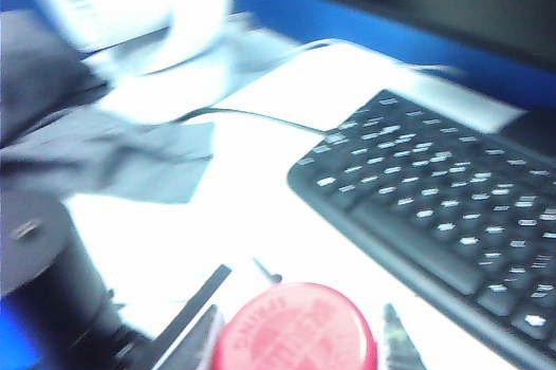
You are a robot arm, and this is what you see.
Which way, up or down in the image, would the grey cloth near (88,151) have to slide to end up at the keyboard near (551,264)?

down

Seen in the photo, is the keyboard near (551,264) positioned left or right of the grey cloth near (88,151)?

right

